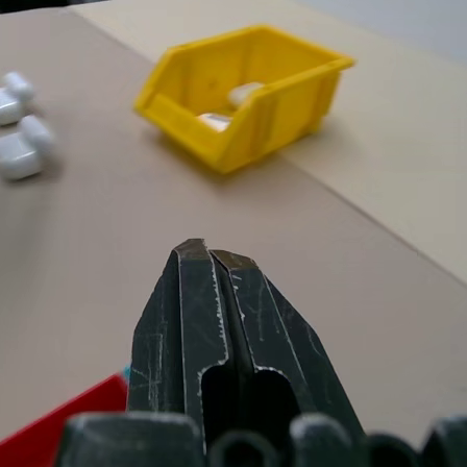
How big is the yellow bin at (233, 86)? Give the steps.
Real span ≈ 16.2 cm
Endpoints: (167, 50), (314, 131)
Span in the image = √((314 − 167)² + (131 − 50)²) = 168 px
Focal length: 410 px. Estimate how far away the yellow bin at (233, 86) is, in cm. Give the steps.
Distance = focal length × real span ÷ span in the image = 410 × 16.2 ÷ 168 = 39.5 cm
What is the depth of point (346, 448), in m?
0.050
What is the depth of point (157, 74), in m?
0.372
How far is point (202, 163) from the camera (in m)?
0.368
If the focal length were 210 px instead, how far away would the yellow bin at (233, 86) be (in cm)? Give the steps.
Distance = focal length × real span ÷ span in the image = 210 × 16.2 ÷ 168 = 20.2 cm
